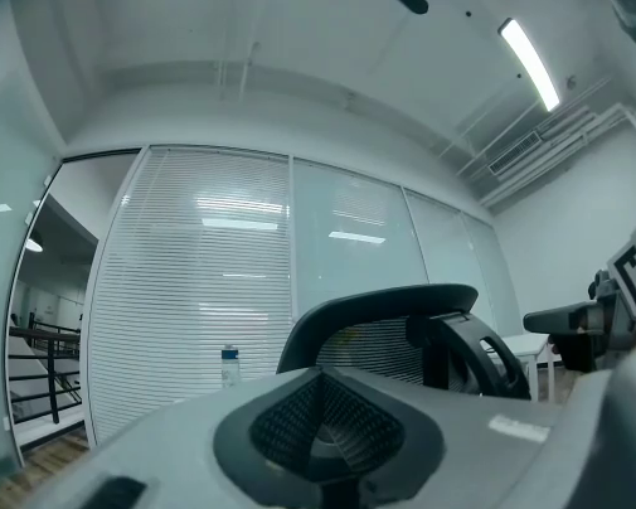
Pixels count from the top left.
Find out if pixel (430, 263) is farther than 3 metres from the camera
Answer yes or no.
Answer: No
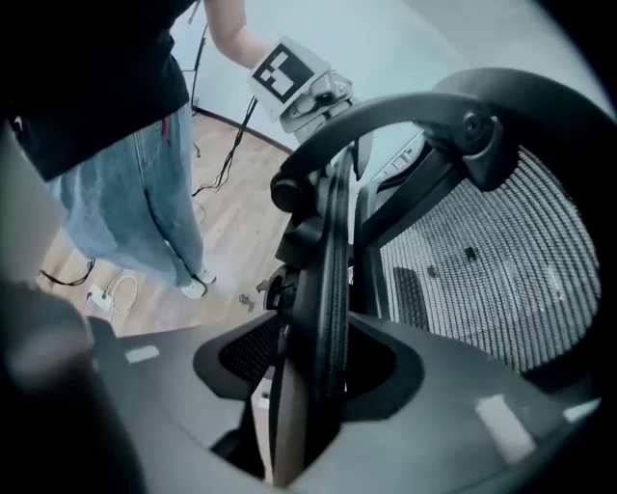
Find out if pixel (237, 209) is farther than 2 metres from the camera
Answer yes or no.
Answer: No
